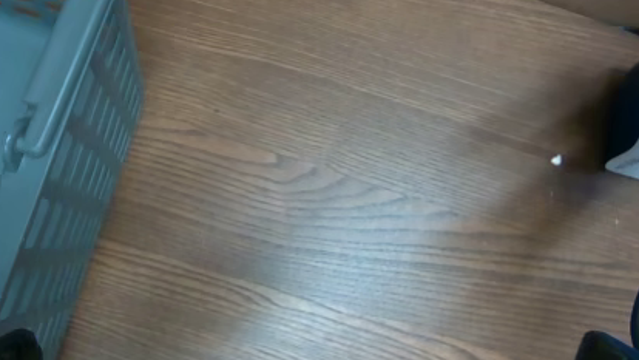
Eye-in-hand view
Judging by depth only, is the spot at [87, 241] nearer to the viewer than the spot at [405, 108]? Yes or no?

yes

Judging by depth only, is the spot at [114, 343] nearer to the viewer than the spot at [439, 127]? Yes or no?

yes

Judging by depth only, is the spot at [548, 244] nearer to the viewer than the spot at [79, 101]? Yes or no?

no

How far away from the viewer does the spot at [355, 178] sit, in inches?

~19.6 inches

